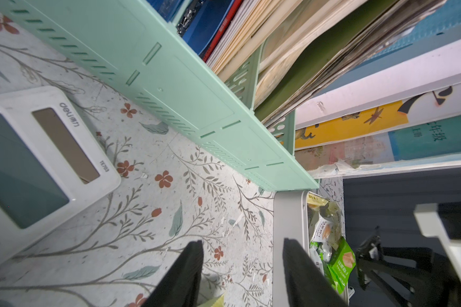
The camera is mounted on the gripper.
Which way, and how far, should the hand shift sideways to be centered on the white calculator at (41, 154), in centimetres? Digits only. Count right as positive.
-12.2
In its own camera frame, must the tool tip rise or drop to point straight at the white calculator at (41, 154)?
up
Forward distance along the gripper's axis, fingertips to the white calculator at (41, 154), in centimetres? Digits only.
3.3
